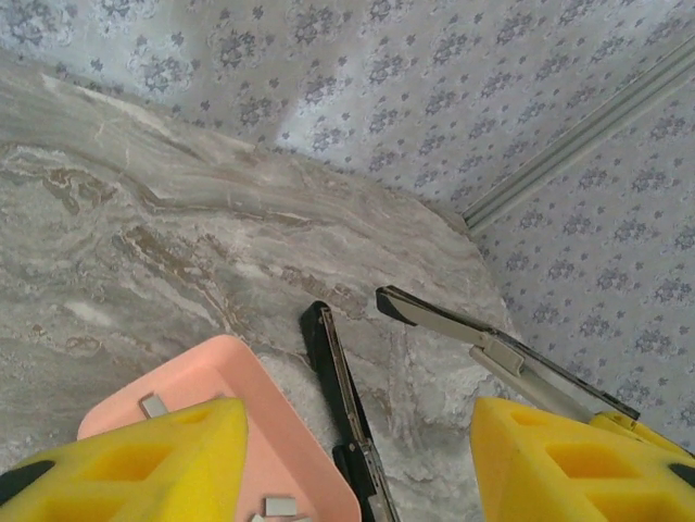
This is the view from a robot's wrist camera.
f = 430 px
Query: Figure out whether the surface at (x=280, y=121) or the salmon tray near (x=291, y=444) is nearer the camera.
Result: the salmon tray near (x=291, y=444)
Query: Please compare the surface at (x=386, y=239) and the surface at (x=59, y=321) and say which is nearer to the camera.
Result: the surface at (x=59, y=321)
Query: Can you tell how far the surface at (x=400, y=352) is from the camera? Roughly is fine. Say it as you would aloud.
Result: twenty inches
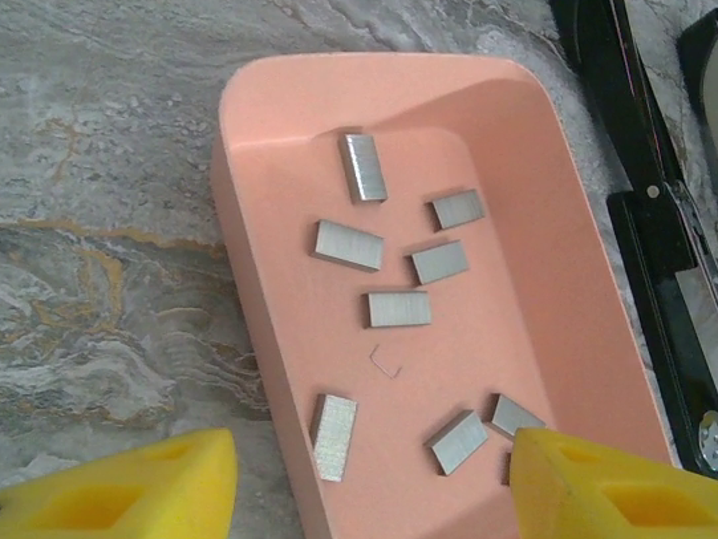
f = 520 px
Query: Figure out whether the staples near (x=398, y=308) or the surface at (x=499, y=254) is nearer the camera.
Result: the staples near (x=398, y=308)
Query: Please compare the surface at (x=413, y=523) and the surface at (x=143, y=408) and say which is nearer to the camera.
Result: the surface at (x=143, y=408)
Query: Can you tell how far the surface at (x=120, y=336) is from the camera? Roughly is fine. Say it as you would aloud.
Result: six inches
